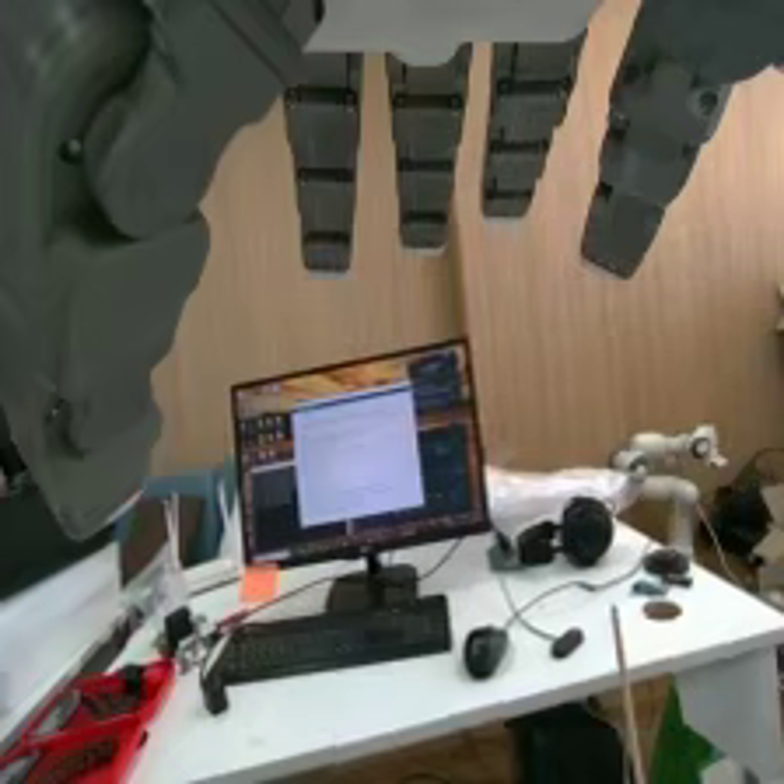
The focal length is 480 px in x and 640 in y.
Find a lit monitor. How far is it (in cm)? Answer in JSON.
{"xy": [358, 453], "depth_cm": 103.8}
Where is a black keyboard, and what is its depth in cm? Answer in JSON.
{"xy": [334, 642], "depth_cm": 86.7}
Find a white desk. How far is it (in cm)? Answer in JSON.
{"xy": [316, 726], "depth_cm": 69.7}
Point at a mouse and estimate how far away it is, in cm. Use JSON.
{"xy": [484, 652], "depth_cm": 73.7}
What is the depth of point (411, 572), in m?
1.077
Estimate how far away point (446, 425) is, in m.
1.032
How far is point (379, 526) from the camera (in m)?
1.022
